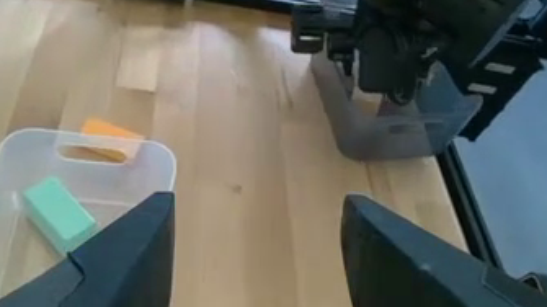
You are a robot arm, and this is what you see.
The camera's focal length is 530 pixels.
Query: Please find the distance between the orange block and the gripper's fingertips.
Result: approx. 36.7 cm
